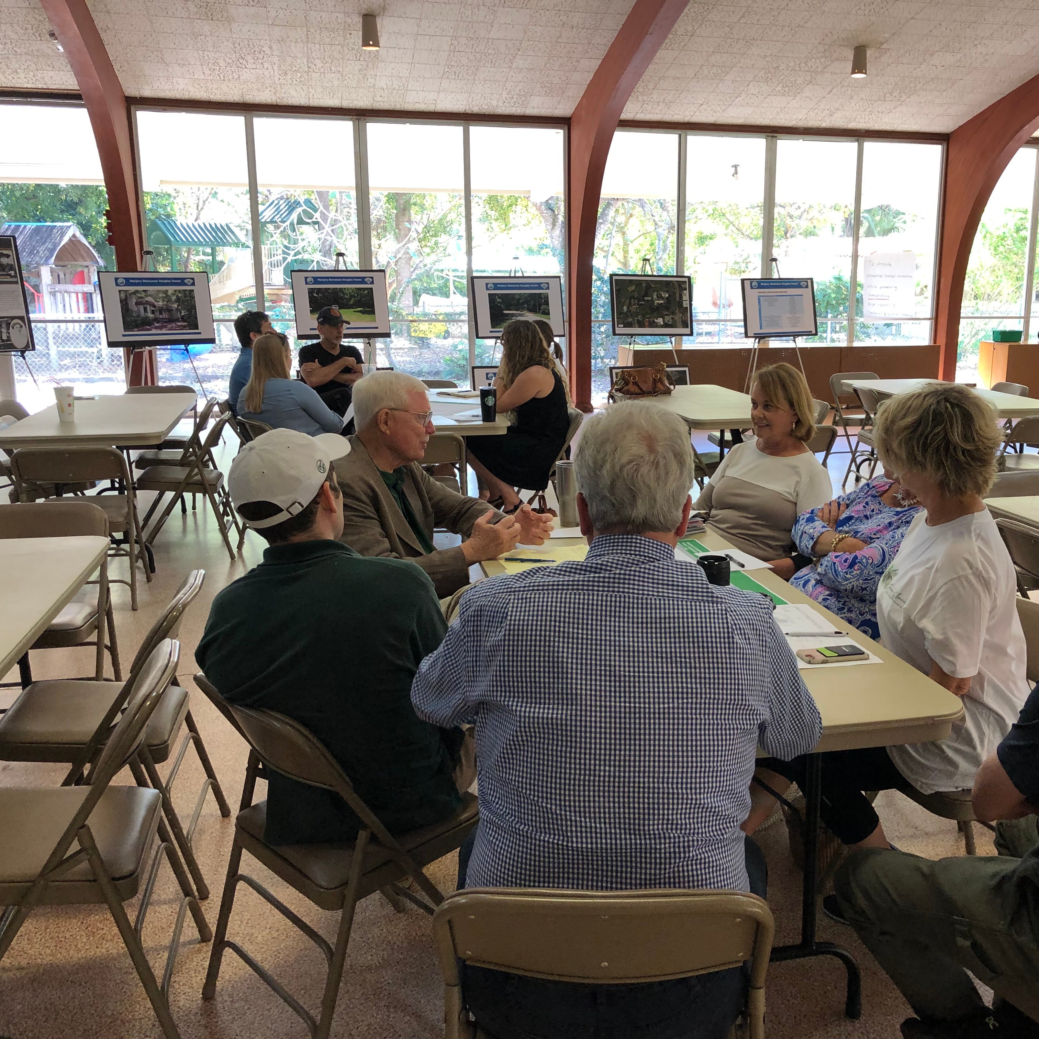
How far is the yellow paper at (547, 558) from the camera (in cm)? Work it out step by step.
Edge pixels: (498, 562), (587, 546)
True size ≈ 25.5 cm
Size in the image = sqrt((587 - 498)^2 + (562 - 546)^2) = 90 px
Focal length ≈ 960 px
Depth = focal length * true size / size in the image = 960 * 25.5 / 90 = 272.0 cm
